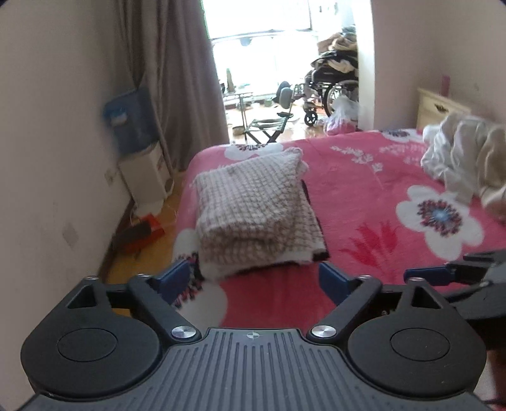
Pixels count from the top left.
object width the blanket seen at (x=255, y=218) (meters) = 0.200
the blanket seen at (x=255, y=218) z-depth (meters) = 0.351
